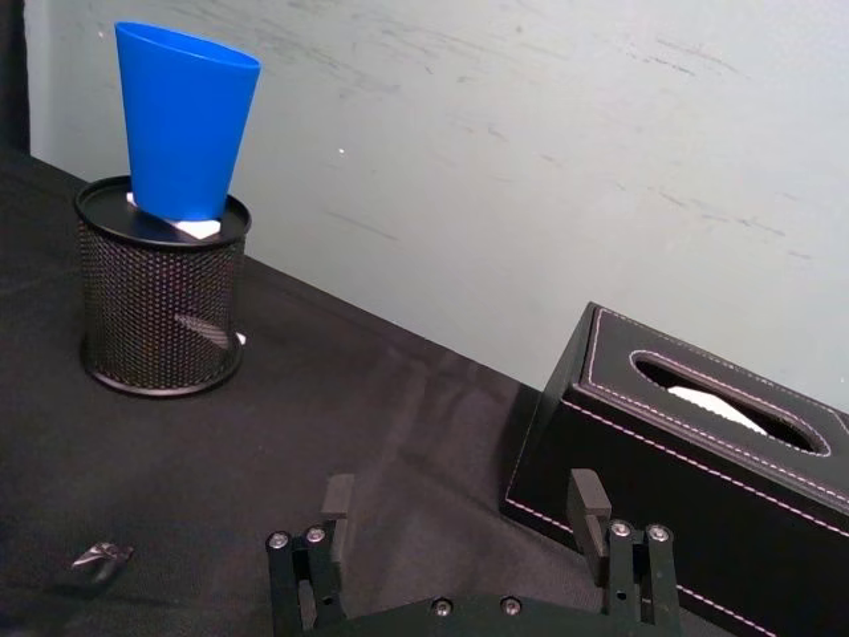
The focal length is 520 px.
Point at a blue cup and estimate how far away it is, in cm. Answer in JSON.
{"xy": [186, 121], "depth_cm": 23.4}
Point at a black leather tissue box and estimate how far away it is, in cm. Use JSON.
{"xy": [691, 450], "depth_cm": 24.4}
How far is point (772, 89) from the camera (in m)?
0.55
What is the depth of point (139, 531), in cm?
22.2
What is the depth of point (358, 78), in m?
0.67
